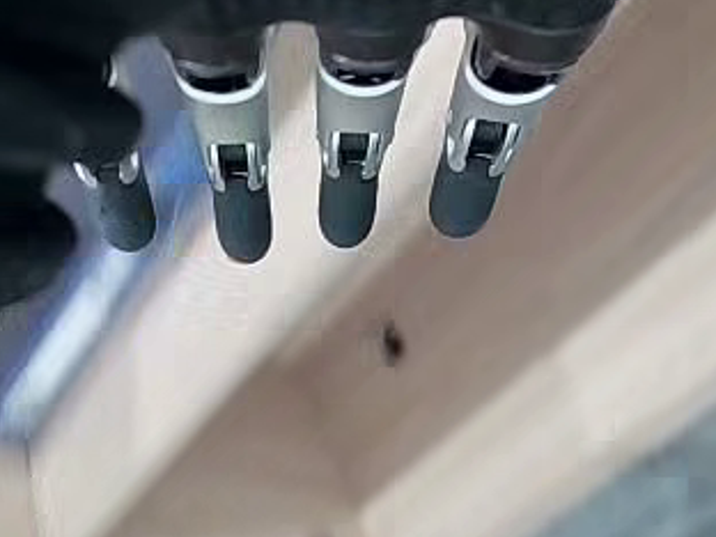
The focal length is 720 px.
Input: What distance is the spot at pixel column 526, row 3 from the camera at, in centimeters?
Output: It's about 8.6 cm away.
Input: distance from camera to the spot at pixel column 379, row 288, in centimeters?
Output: About 84.2 cm from the camera.
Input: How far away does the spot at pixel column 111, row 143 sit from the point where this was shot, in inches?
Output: Its depth is about 2.6 in.
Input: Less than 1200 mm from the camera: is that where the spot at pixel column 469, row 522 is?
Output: yes
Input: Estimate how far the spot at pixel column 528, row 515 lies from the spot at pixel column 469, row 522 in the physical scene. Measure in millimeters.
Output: Somewhere around 54 mm.
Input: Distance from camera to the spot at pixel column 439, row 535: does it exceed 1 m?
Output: no
